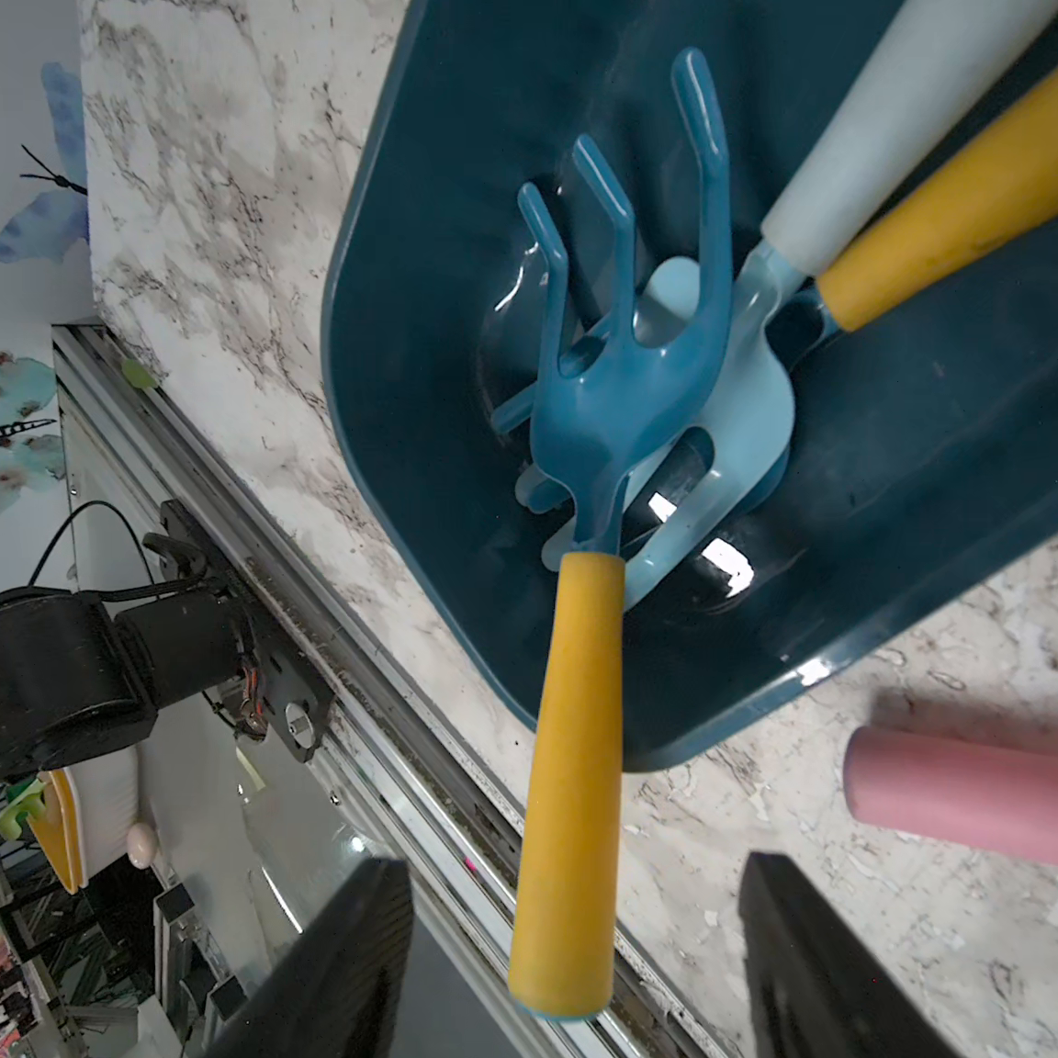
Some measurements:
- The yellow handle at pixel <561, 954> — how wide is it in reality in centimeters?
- around 2.1 cm
